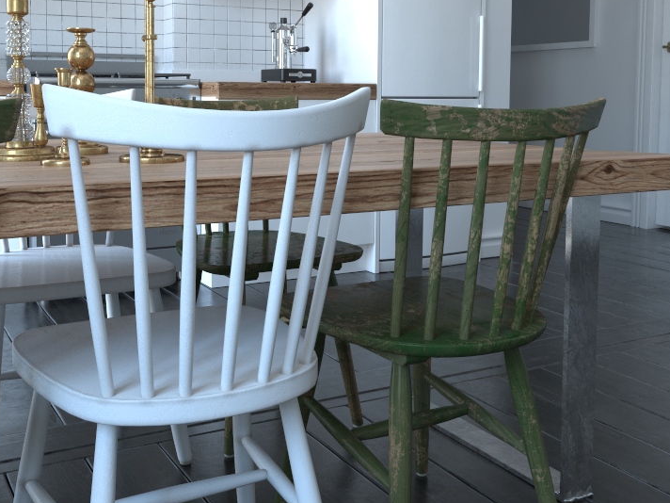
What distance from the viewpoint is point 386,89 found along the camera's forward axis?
148 inches

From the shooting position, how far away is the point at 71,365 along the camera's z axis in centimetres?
120

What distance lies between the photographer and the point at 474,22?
155 inches

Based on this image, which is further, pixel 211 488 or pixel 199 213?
pixel 211 488

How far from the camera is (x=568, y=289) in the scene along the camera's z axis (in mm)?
1711

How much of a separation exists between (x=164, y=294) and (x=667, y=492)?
2149 millimetres

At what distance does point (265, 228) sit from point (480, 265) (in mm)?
2014

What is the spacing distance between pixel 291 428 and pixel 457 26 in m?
3.01

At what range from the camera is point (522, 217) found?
5718 mm

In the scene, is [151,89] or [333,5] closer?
[151,89]

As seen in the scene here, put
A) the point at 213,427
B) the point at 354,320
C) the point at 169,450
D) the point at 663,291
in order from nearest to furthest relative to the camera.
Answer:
the point at 354,320 → the point at 169,450 → the point at 213,427 → the point at 663,291

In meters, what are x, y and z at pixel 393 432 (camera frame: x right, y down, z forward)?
(0.09, 0.29, 1.39)

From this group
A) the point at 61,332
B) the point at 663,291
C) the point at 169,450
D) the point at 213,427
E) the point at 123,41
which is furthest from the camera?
the point at 123,41

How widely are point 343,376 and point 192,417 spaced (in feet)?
3.45

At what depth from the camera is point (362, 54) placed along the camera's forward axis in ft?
12.5

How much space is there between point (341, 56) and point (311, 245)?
3.00 meters

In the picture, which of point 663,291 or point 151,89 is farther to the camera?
point 663,291

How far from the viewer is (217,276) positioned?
11.7 feet

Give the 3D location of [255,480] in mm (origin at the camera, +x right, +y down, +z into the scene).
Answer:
(-133, 375, 1417)

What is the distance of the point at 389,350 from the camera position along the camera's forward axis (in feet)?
4.46

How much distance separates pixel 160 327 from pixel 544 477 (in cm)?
73

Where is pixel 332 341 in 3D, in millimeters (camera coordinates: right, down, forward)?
(-10, 299, 2851)

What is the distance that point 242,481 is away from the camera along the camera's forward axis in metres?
1.40
